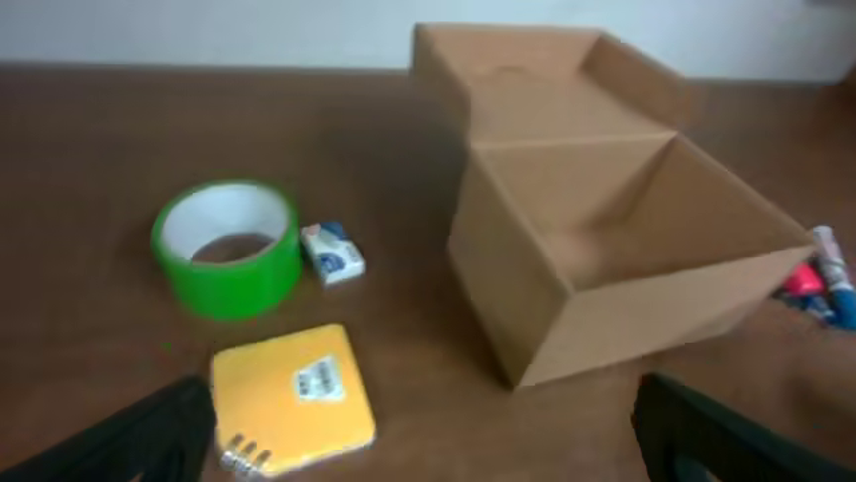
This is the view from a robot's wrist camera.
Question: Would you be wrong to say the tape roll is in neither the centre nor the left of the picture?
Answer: Yes.

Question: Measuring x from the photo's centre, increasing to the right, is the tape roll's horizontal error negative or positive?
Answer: Negative.

